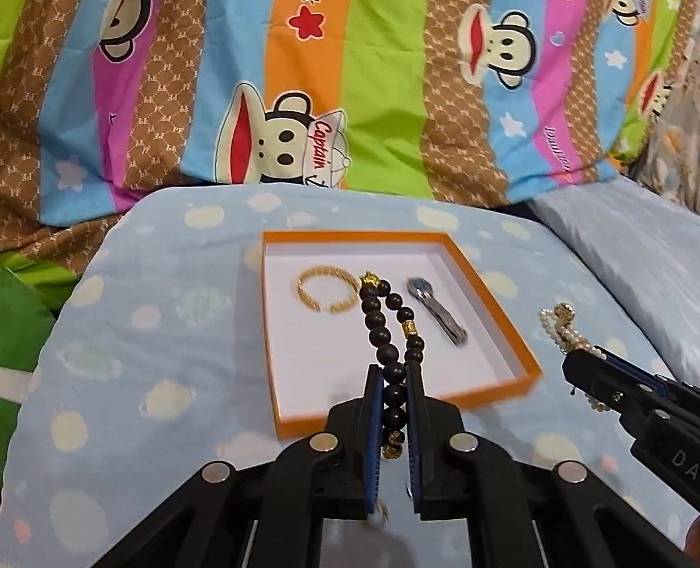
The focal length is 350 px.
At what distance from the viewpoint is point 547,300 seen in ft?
1.24

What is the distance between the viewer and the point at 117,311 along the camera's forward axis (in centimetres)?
27.3

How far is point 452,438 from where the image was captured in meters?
0.07

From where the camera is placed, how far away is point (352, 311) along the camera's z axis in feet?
1.05

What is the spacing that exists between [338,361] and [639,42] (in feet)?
3.73

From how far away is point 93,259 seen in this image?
0.32m

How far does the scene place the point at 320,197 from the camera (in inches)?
18.78

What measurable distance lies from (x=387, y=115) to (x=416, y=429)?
555 millimetres

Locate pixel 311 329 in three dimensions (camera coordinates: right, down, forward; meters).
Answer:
(-0.033, 0.038, 0.297)

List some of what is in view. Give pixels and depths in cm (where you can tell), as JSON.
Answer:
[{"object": "orange-rimmed box", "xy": [508, 346], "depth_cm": 29.5}, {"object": "silver bracelet", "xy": [438, 314]}, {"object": "blue dotted cushion", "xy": [163, 369], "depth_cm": 24.2}, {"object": "striped cartoon-monkey quilt", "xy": [336, 53], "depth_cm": 49.4}, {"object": "gold bangle", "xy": [328, 291]}, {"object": "white pearl bracelet", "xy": [562, 325]}]

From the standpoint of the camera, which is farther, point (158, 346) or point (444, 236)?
point (444, 236)

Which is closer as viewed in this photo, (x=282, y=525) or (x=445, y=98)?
(x=282, y=525)

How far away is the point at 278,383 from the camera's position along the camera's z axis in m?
0.25

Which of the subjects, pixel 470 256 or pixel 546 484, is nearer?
pixel 546 484

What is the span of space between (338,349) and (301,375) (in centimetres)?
4.0

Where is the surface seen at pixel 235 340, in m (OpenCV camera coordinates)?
(-0.093, 0.046, 0.275)

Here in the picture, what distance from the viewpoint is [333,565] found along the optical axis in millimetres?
157

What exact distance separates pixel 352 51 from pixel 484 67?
0.27 m
